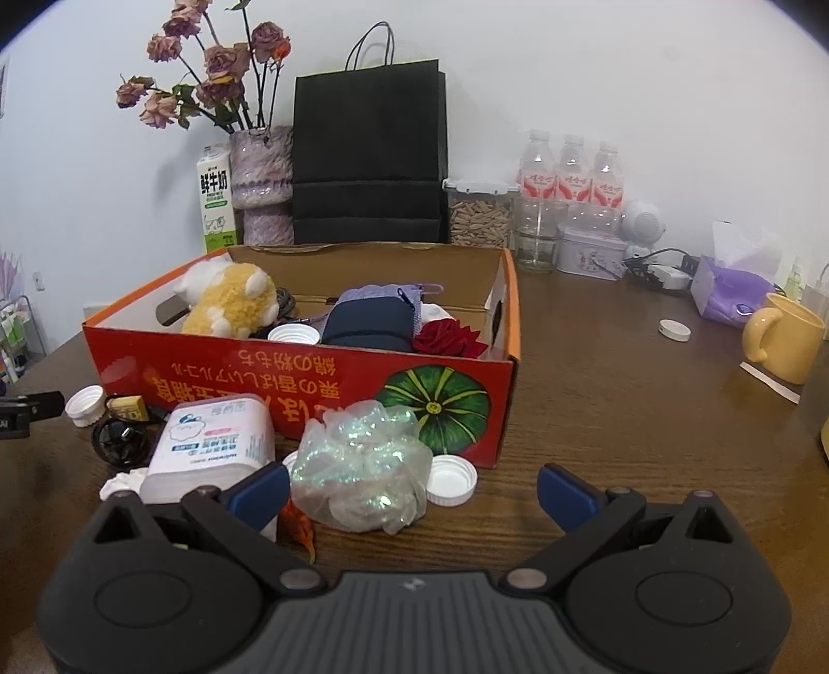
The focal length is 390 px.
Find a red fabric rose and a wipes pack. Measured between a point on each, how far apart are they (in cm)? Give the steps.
Red fabric rose: at (448, 337), depth ≈ 27.7 cm
Wipes pack: at (213, 446), depth ≈ 16.1 cm
Offset in the image plane ≈ 13.3 cm
Depth offset = 27.7 - 16.1 = 11.6 cm
Total distance = √(offset in the image plane² + depth offset²) = √(13.3² + 11.6²) = 17.6 cm
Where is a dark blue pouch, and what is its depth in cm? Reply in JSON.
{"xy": [368, 322], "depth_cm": 28.7}
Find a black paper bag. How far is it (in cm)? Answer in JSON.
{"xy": [371, 156], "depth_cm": 53.4}
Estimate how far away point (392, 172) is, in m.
0.54
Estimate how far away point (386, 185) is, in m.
0.55
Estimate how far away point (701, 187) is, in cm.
51.7
